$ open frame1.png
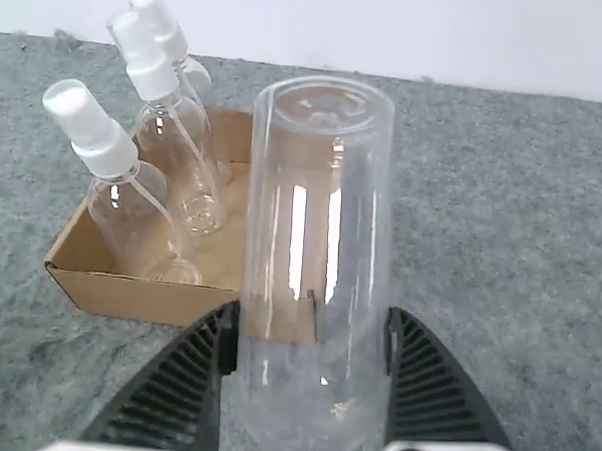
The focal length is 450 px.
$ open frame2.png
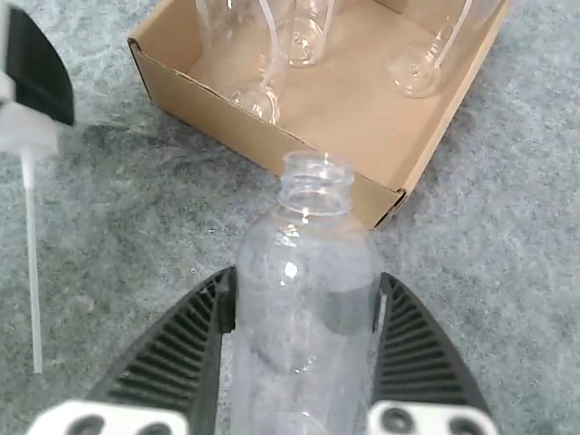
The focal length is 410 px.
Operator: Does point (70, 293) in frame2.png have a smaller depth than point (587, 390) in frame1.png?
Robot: yep
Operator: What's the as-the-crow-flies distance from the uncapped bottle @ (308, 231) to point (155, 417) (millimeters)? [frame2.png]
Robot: 68 mm
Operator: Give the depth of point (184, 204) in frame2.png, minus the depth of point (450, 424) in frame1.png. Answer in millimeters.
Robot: 146 mm
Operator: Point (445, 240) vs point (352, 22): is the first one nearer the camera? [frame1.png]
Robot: yep
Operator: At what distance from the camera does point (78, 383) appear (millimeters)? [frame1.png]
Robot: 293 mm
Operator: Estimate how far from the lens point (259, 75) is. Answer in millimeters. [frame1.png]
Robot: 566 mm
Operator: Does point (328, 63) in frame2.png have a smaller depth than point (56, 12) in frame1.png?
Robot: yep
